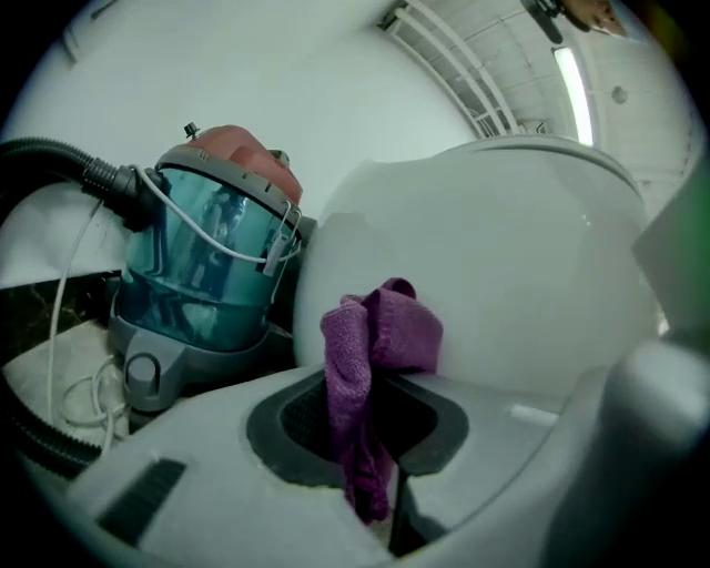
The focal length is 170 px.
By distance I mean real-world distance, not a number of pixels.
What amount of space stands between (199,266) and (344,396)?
22.4 cm

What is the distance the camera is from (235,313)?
219mm

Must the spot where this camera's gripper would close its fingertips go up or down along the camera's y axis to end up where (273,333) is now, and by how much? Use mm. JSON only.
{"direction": "down", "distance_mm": 64}

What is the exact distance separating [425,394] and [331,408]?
50 millimetres

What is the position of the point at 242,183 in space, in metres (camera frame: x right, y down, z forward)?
(-0.146, -0.127, 0.175)

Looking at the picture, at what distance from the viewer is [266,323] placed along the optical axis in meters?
0.32

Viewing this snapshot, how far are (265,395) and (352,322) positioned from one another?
2.15 inches

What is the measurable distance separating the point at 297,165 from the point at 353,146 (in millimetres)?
304

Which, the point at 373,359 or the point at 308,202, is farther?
the point at 308,202

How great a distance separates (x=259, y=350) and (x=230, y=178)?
288mm

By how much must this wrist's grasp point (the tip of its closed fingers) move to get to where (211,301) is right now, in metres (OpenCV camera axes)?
(-0.202, -0.027, 0.075)

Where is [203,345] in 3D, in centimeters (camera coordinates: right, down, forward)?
(-21.3, 9.0, 17.9)

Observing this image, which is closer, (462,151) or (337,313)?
(337,313)

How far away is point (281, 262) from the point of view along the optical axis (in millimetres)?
269

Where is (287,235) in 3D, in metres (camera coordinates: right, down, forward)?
(-0.110, -0.075, 0.258)

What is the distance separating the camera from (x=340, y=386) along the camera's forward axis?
76 mm

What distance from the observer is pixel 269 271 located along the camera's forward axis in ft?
0.80

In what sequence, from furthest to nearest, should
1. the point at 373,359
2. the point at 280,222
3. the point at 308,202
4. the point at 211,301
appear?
the point at 308,202
the point at 280,222
the point at 211,301
the point at 373,359

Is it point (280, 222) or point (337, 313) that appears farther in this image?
point (280, 222)

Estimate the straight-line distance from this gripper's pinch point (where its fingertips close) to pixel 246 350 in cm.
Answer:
24.5

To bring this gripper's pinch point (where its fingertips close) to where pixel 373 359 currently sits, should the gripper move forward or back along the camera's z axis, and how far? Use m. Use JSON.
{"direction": "back", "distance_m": 0.025}

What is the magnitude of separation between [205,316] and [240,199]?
0.540ft

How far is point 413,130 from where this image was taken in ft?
2.79

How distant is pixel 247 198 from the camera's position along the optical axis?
0.19 metres

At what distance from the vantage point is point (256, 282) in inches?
9.32

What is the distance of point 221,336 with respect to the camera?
8.02 inches

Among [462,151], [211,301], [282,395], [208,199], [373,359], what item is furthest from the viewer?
[211,301]
